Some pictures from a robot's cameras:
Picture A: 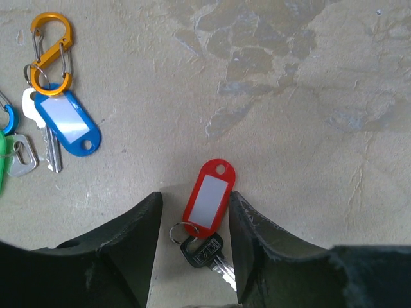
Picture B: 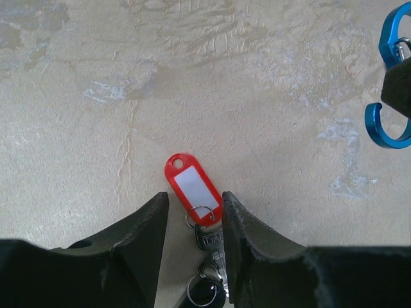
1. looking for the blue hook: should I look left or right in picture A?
Left.
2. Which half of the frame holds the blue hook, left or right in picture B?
Right.
